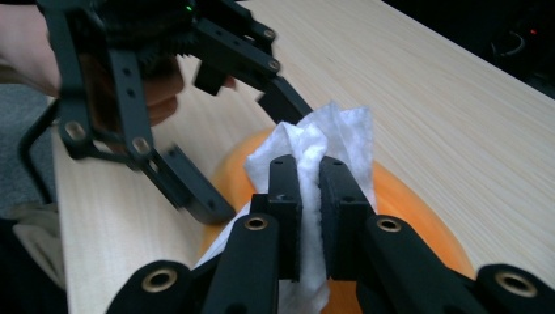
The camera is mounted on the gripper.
[request] Straight-line distance, the point at 156,90 to the point at 210,194 in meters?
[reply] Around 0.088 m.
[request] Depth reading at the point at 541,62 in meters?
[reply] Maybe 1.331 m.
[request] Estimate depth: the point at 77,206. Report lengths in meters.
[reply] Estimated at 0.221 m.
[request] Identify the one closer to the camera: the point at 429,123 or the point at 156,90.
[reply] The point at 156,90 is closer.
[request] How far is the point at 98,276 away from the point at 429,123 in meters?
[reply] Somewhere around 0.357 m.
